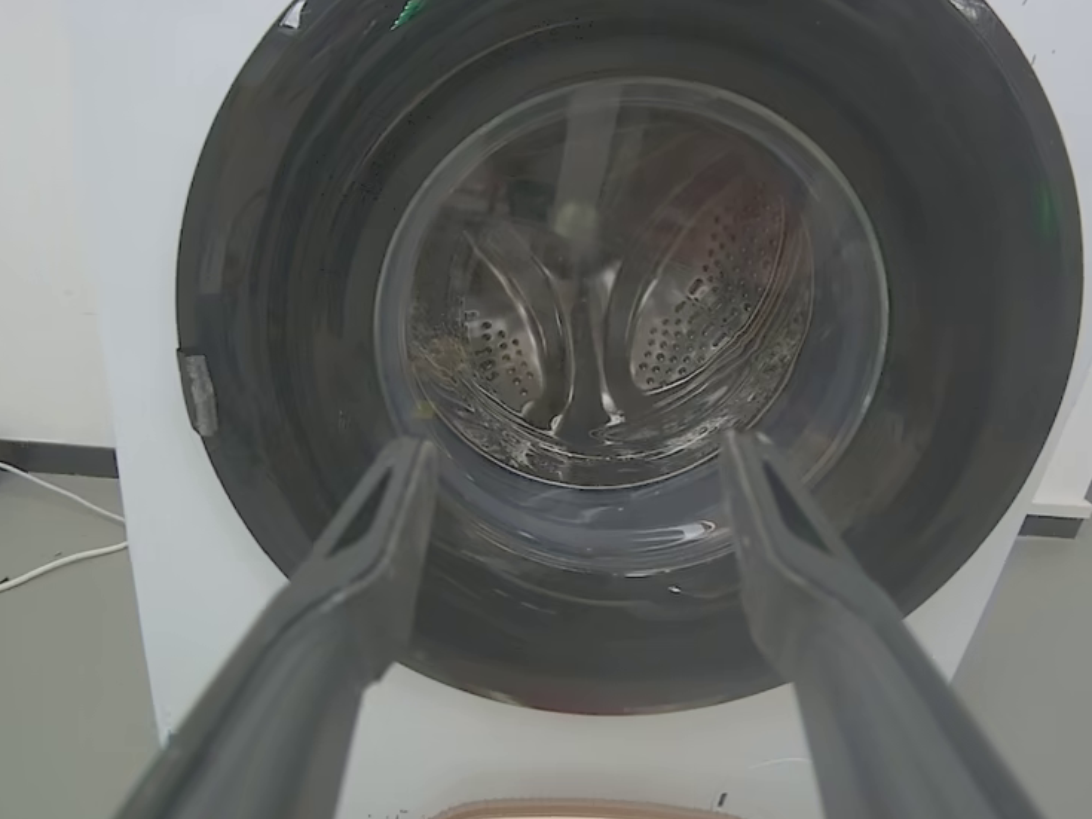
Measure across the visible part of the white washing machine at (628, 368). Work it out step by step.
Physical span ≈ 55.2 cm
Edges: (110, 368), (1083, 368)
Span in the image = 1083 - 110 = 973 px
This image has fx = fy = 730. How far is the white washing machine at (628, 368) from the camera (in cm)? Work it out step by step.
Depth = focal length · physical span / span in the image = 730 · 55.2 / 973 = 41.4 cm
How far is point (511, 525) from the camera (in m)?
0.493
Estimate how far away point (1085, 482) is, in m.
1.250
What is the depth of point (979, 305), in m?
0.399
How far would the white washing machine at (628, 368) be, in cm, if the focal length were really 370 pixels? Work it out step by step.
Depth = focal length · physical span / span in the image = 370 · 55.2 / 973 = 21.0 cm
